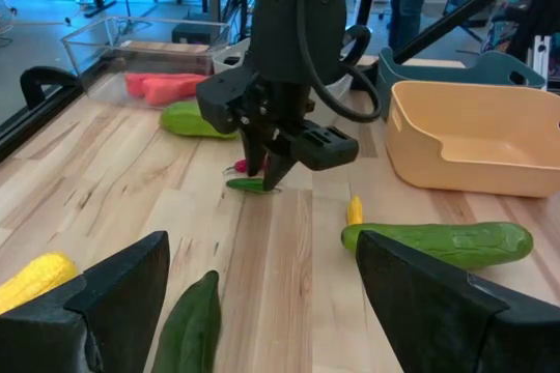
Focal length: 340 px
Q: how far up or down should you move the gripper, in its own frame, to line up on the dark green vegetable @ [191, 330]? No need to be exact.
A: 121 mm down.
Q: remaining gripper advance to the cucumber @ [479, 245]? No need to be exact.
A: About 160 mm.
Q: To center the gripper's aim on the yellow squash @ [50, 270], which vertical direction in the camera picture?
A: Down.
Q: Is the cucumber @ [479, 245] on the gripper's right or left side?
A: Right.
